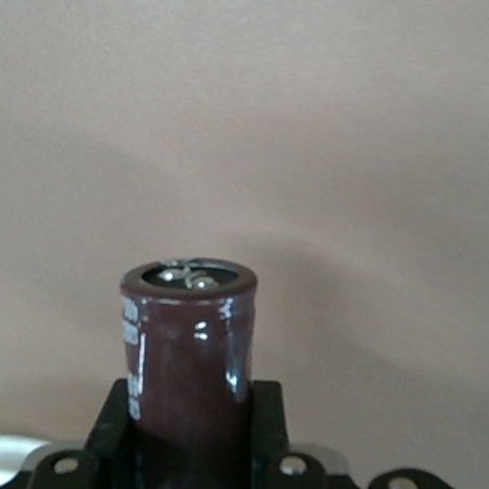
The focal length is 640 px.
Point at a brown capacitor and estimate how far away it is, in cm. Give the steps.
Pixel: (187, 307)
Endpoints: (130, 411), (248, 411)
Apparent size = 248 - 130 = 118 px
True size ~ 2.5 cm
Distance = focal length * true size / apparent size = 640 * 2.5 / 118 = 13.6 cm
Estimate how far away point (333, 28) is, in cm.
19.6
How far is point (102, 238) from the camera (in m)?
0.222
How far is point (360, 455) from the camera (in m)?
0.218
